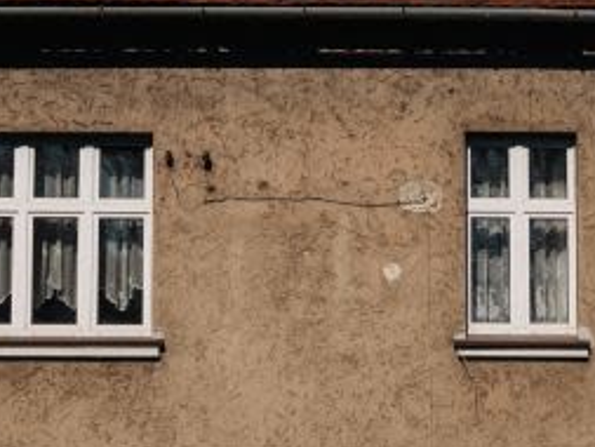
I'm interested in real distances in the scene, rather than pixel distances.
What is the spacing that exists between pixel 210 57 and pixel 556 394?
12.1ft

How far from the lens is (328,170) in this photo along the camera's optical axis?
15.5 m

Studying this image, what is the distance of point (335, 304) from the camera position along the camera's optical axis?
15.4m

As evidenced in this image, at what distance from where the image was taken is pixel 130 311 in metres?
15.5

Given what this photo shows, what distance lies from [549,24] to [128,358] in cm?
411

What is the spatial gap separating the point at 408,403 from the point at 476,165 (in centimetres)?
197

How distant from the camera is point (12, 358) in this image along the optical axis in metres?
15.3

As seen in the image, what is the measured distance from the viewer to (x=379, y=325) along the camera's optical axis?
15344mm

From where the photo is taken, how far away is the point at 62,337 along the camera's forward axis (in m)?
15.3

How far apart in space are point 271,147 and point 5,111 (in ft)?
6.70

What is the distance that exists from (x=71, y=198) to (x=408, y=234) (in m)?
2.59

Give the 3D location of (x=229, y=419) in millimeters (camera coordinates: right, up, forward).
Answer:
(-506, -1464, 15207)

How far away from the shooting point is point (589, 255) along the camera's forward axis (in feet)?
50.8

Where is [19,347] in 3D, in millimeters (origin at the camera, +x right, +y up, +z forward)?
(-2061, -918, 15258)

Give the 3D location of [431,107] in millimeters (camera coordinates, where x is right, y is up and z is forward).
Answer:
(1034, 898, 15605)

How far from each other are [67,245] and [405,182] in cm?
263

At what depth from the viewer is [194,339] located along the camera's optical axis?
15.3 meters

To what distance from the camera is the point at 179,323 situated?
15329 millimetres
